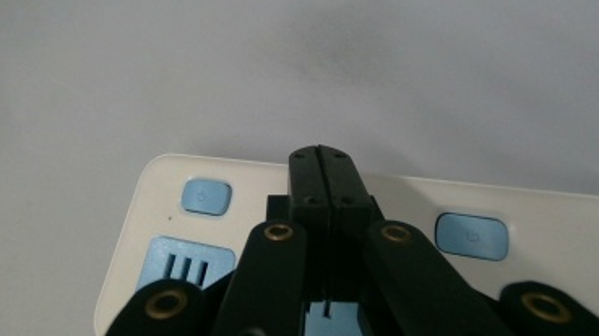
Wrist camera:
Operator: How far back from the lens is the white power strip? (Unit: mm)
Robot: 129 mm
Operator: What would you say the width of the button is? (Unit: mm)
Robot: 13 mm
